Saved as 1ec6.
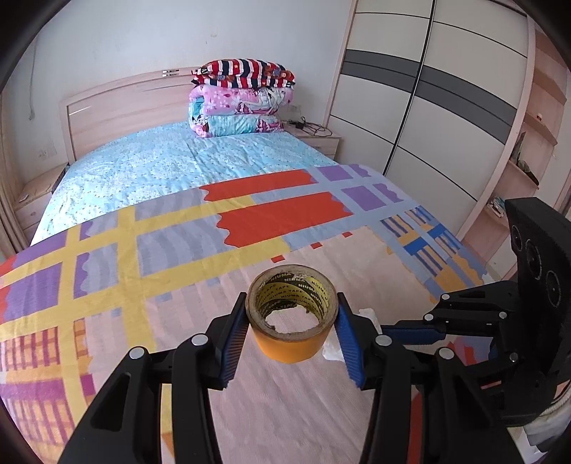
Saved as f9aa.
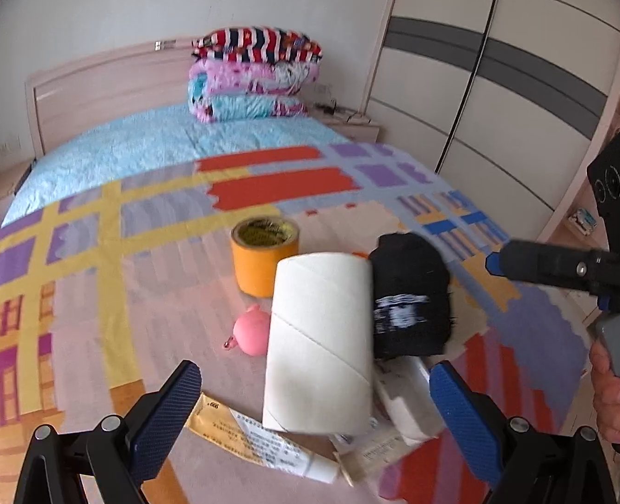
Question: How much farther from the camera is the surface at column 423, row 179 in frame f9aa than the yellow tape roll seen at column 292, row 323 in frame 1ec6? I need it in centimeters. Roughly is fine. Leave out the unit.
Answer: 24

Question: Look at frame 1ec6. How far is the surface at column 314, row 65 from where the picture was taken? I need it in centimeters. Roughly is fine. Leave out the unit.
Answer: 151

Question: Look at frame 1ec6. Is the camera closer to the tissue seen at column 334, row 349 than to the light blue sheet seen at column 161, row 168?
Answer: yes

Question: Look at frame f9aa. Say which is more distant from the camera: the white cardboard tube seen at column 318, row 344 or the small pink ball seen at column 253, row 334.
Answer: small pink ball

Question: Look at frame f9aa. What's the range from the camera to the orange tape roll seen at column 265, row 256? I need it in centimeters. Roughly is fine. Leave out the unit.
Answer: 18

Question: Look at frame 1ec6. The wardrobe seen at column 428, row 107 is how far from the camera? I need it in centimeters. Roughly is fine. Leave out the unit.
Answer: 117

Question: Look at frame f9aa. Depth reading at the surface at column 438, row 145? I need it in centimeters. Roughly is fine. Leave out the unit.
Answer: 168

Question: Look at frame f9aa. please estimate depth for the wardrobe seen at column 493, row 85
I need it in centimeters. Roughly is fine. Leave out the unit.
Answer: 121

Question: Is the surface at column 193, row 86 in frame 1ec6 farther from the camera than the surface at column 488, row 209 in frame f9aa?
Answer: no

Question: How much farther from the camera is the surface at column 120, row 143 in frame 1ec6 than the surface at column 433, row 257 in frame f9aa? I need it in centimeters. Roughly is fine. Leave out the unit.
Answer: 86

